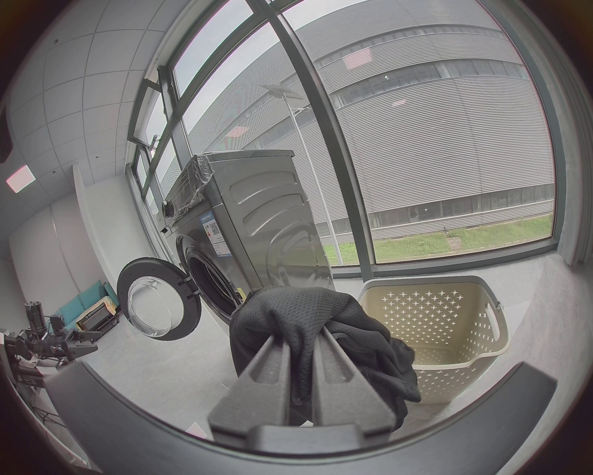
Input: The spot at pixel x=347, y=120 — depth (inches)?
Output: 28.0
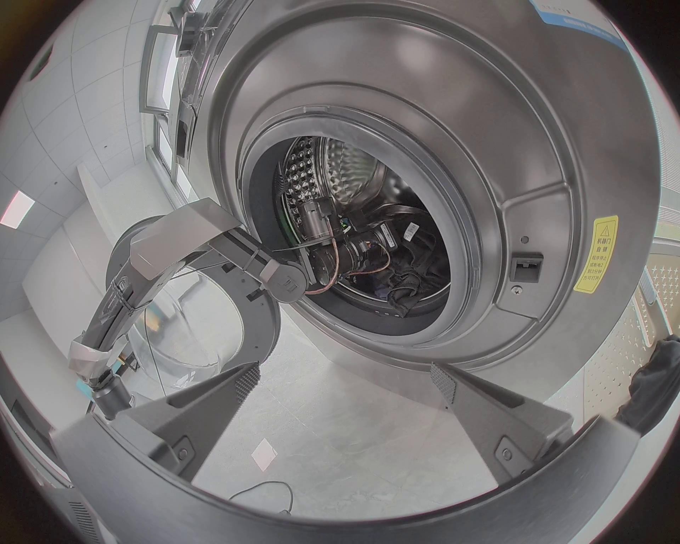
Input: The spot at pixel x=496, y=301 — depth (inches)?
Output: 4.7
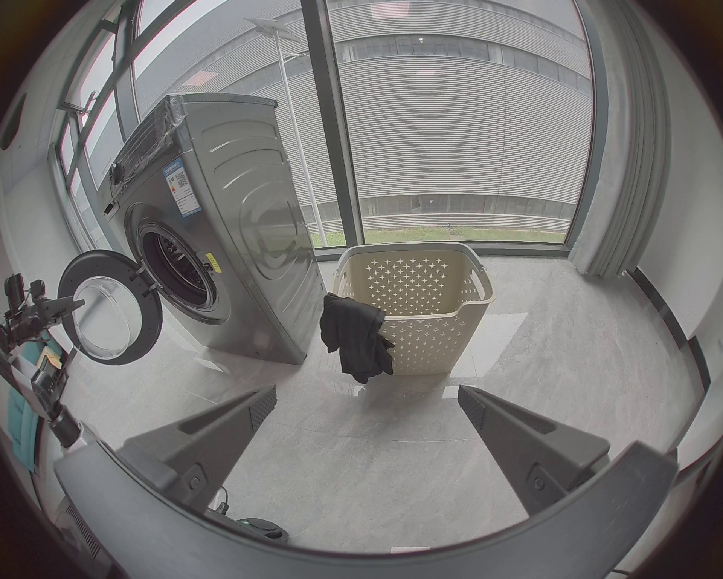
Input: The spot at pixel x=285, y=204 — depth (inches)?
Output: 22.2
